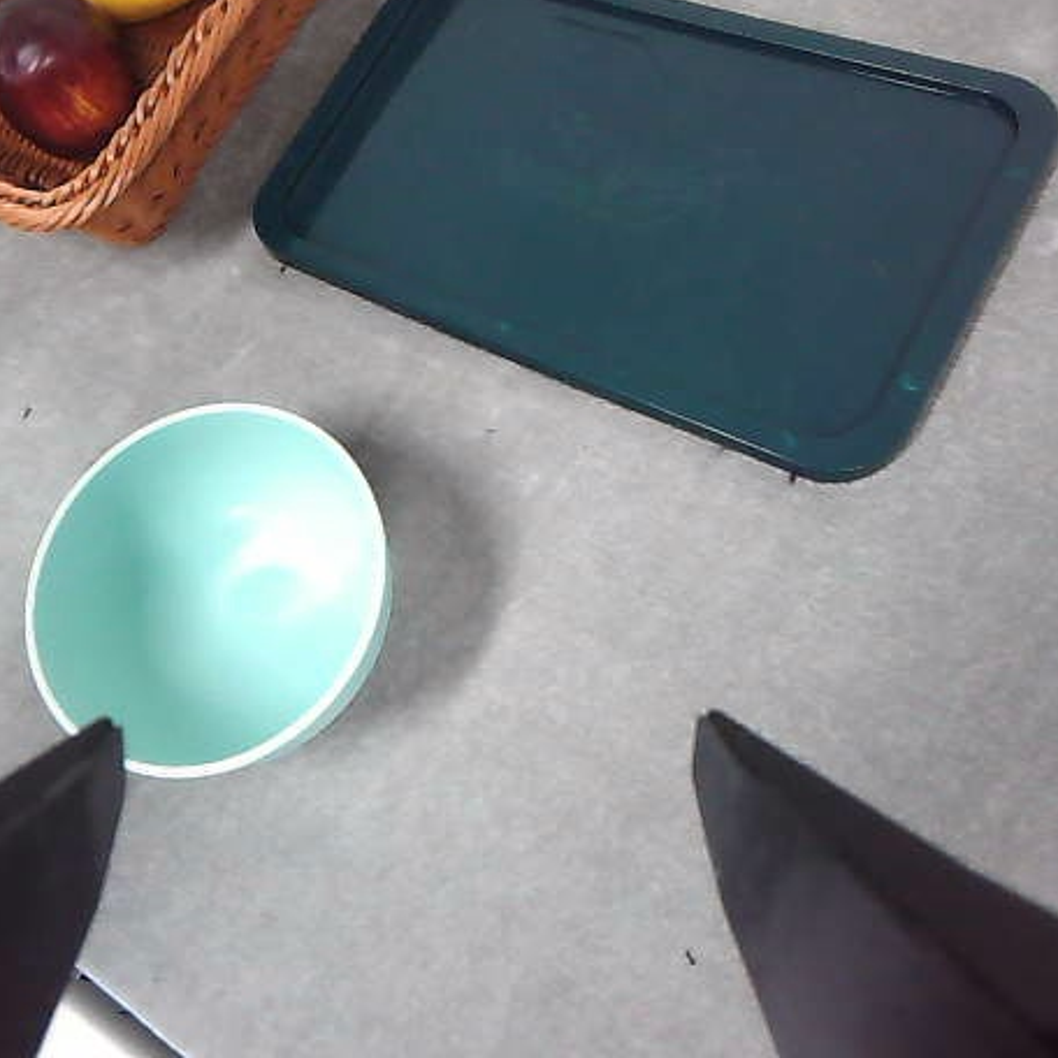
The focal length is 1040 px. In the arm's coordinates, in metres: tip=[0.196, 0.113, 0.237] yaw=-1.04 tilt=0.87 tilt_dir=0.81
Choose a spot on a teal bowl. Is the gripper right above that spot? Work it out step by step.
Teal bowl: pixel (209, 588)
Where the gripper would land: (630, 907)
Offset right in the image ≈ -0.140 m
Offset up in the image ≈ 0.109 m
Image right, in the arm's axes = (cos(yaw), sin(yaw)) = (cos(-1.04), sin(-1.04)) = (0.506, -0.862)
Image up, in the arm's axes = (-sin(yaw), cos(yaw)) = (0.862, 0.506)
Move = offset right × image right + offset up × image up = -0.140 × (0.506, -0.862) + 0.109 × (0.862, 0.506) = (0.023, 0.176) m
New position = tip + move = (0.196, 0.113) + (0.023, 0.176) = (0.219, 0.289) m
Length of the move = √(0.023² + 0.176²) = 0.177 m
Lined up (within 0.02 m)? 0.177 ≥ 0.02, so no
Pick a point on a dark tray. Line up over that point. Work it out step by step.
Dark tray: pixel (669, 203)
Where the gripper would land: (630, 907)
Offset right in the image ≈ 0.037 m
Offset up in the image ≈ 0.241 m
Image right, in the arm's axes = (cos(yaw), sin(yaw)) = (cos(-1.04), sin(-1.04)) = (0.506, -0.862)
Image up, in the arm's axes = (-sin(yaw), cos(yaw)) = (0.862, 0.506)
Move = offset right × image right + offset up × image up = 0.037 × (0.506, -0.862) + 0.241 × (0.862, 0.506) = (0.226, 0.090) m
New position = tip + move = (0.196, 0.113) + (0.226, 0.090) = (0.422, 0.203) m
Length of the move = √(0.226² + 0.090²) = 0.243 m
Already lined up (within 0.02 m)? 0.243 ≥ 0.02, so no
